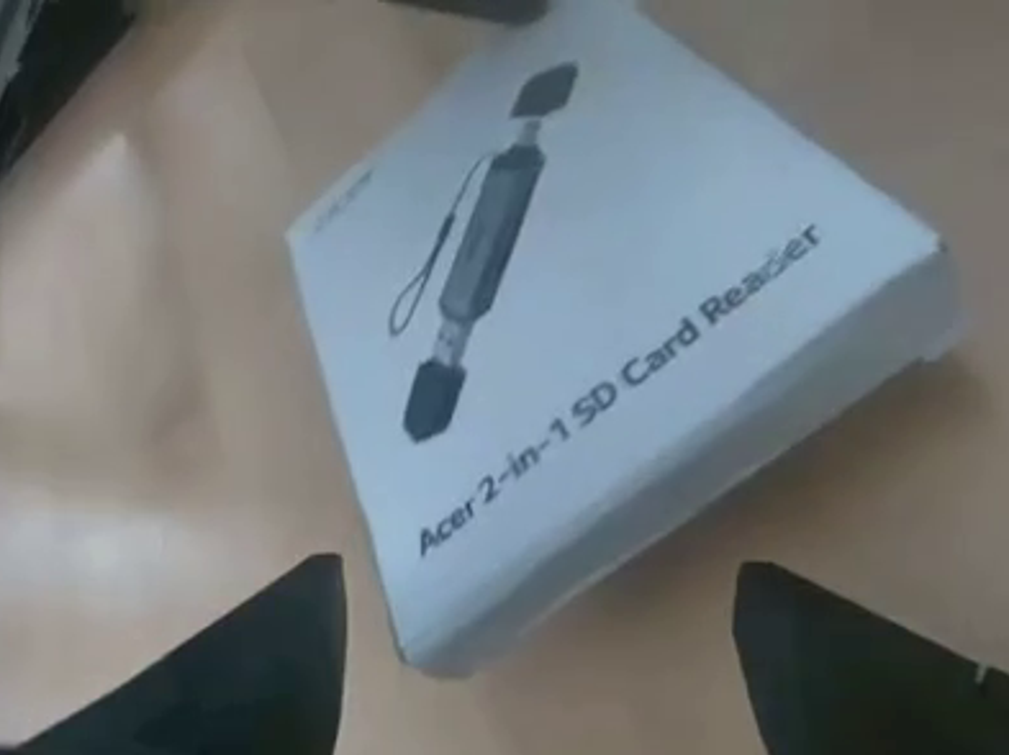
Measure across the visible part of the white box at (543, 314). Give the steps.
True size ≈ 8.3 cm
Edge pixels: (344, 450), (803, 139)
Size in pixels = √((803 − 344)² + (450 − 139)²) = 554 px
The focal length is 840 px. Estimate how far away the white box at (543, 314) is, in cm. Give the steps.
Distance = focal length × true size / size in pixels = 840 × 8.3 / 554 = 12.6 cm
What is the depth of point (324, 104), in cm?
22.4
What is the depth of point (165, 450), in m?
0.22
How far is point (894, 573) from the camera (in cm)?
10.8
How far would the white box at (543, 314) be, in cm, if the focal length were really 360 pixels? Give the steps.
Distance = focal length × true size / size in pixels = 360 × 8.3 / 554 = 5.4 cm
